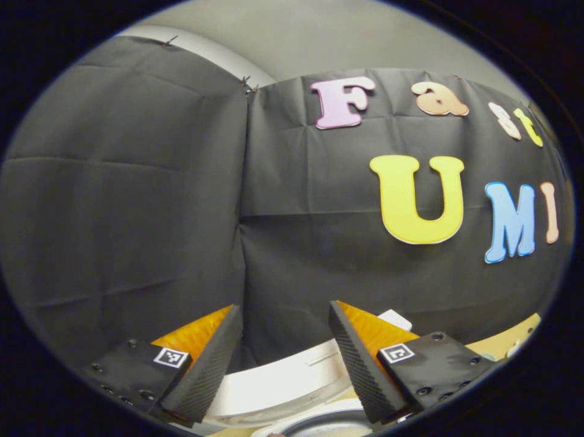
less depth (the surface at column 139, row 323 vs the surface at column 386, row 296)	The surface at column 139, row 323.
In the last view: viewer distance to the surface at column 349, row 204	26.8 inches.
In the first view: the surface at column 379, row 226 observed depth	24.5 inches.
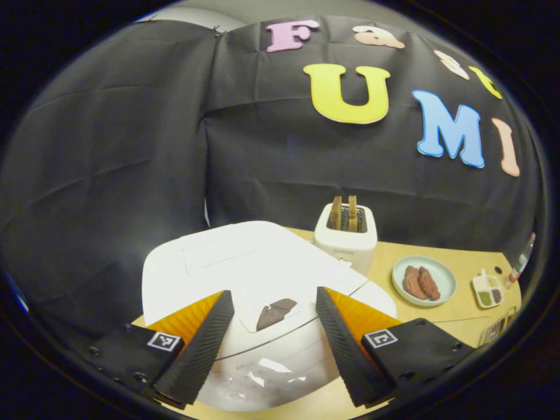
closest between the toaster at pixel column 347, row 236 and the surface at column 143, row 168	The toaster at pixel column 347, row 236.
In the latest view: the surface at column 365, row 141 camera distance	24.3 inches.
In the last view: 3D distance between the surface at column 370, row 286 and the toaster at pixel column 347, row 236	7.6 inches.
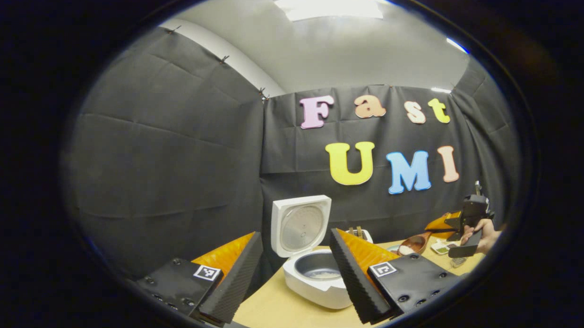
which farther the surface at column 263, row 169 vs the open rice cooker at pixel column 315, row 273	The surface at column 263, row 169.
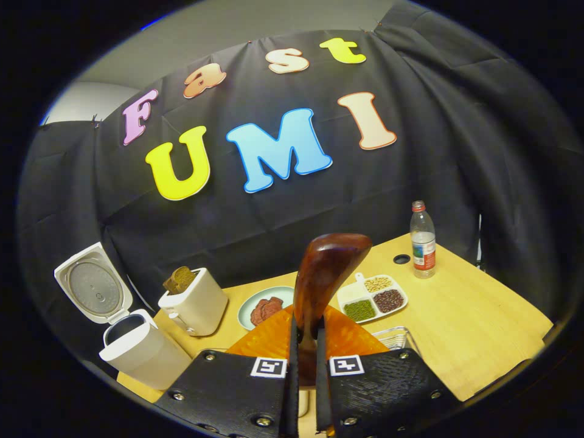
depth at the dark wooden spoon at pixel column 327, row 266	3.1 inches.
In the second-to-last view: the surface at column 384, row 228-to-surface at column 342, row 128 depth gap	12.0 inches.
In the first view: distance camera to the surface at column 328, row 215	27.8 inches.
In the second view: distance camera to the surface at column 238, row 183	35.0 inches.
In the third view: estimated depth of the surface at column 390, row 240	31.4 inches.
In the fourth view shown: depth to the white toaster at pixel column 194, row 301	17.4 inches.
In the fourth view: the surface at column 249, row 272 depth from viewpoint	31.5 inches.
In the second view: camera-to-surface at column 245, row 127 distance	30.8 inches.
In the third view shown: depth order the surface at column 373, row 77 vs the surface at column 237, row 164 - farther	The surface at column 373, row 77.
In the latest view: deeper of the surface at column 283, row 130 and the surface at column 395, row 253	The surface at column 283, row 130.
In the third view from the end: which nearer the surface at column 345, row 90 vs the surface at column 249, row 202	The surface at column 345, row 90.
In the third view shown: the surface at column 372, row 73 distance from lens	86.6 inches.
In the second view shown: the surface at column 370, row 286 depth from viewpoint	7.3 inches.
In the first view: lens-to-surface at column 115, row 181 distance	14.8 inches.
